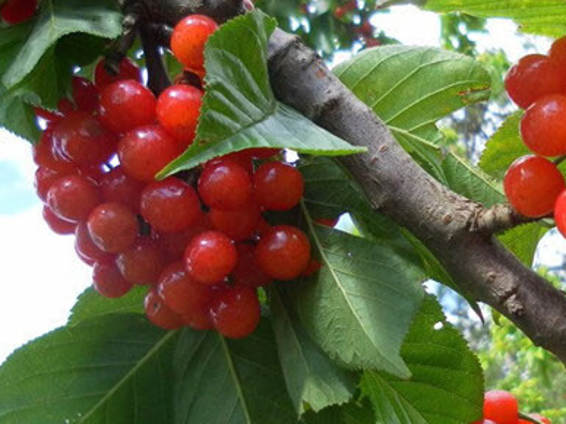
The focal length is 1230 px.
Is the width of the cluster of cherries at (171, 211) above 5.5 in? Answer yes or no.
No.
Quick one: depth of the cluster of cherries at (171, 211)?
It's about 31.5 cm away.
